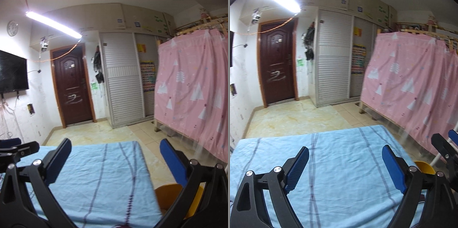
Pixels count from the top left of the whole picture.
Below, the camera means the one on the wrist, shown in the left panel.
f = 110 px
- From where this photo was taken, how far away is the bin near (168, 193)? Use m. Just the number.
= 0.27
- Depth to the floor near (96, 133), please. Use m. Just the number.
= 2.16
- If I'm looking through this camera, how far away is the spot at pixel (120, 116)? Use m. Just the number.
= 2.25
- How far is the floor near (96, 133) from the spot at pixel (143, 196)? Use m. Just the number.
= 2.05
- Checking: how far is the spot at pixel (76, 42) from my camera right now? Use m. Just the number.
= 2.02
